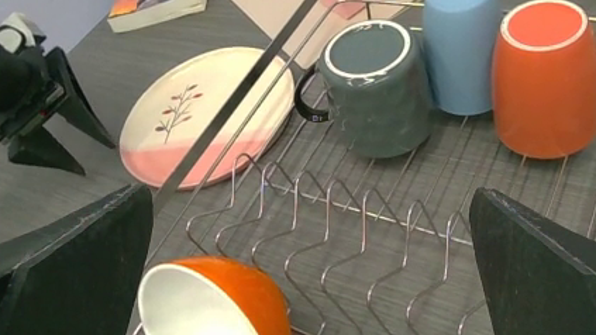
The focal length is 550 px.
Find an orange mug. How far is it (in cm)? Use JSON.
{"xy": [547, 75], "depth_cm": 37.8}
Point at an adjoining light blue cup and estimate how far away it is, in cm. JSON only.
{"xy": [462, 14], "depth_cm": 41.9}
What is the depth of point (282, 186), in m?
0.53
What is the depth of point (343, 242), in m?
0.47
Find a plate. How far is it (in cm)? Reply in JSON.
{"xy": [165, 123], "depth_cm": 62.7}
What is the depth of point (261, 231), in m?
0.50
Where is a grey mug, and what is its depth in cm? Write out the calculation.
Position in the image: (371, 68)
Edge pixels: (323, 51), (431, 125)
Span in the image = √((431 − 323)² + (125 − 51)²) = 131 px
Real span ≈ 11.2 cm
Distance from the camera = focal length × real span / span in the image = 550 × 11.2 / 131 = 47.0 cm
